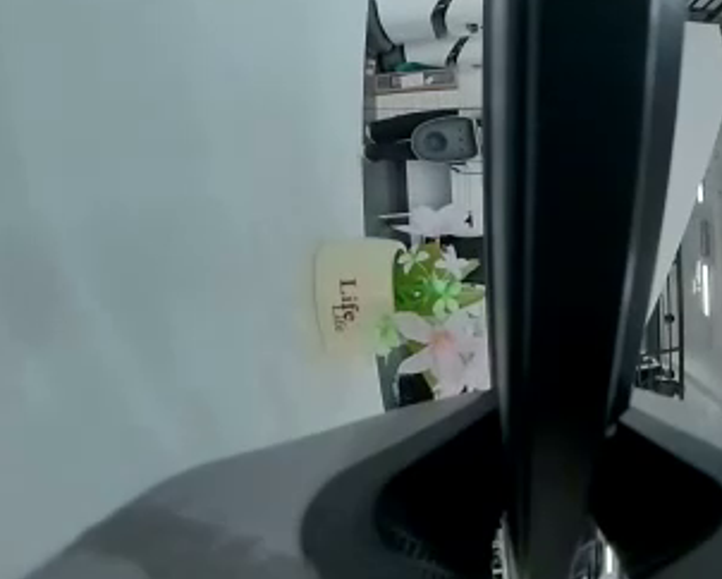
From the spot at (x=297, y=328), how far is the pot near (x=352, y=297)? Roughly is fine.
About 6 cm, straight-line.
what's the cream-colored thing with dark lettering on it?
It's a small plant pot.
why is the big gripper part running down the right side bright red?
It isn't red, that part is black.
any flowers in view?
yes, pink and white ones
